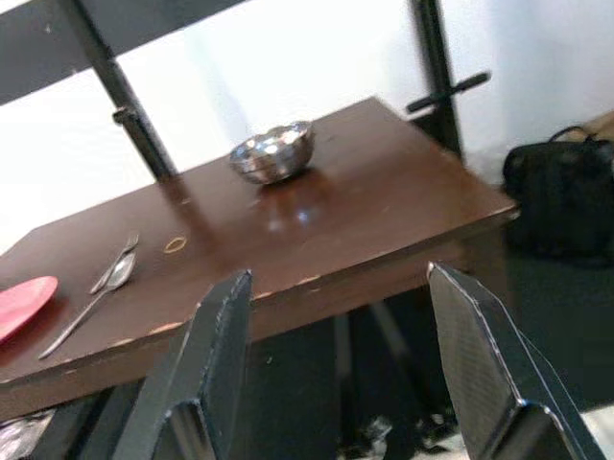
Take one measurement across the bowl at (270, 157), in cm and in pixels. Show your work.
Actual span ≈ 13.1 cm
Opposite edges: (236, 172), (313, 139)
Span in pixels = √((313 − 236)² + (172 − 139)²) = 84 px
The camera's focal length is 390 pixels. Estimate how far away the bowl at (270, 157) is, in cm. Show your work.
Depth = focal length × actual span ÷ span in pixels = 390 × 13.1 ÷ 84 = 60.8 cm
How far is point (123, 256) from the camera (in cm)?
59.8
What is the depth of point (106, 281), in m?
0.541
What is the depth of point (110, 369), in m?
0.425
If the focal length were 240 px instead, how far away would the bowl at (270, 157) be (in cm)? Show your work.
Depth = focal length × actual span ÷ span in pixels = 240 × 13.1 ÷ 84 = 37.4 cm
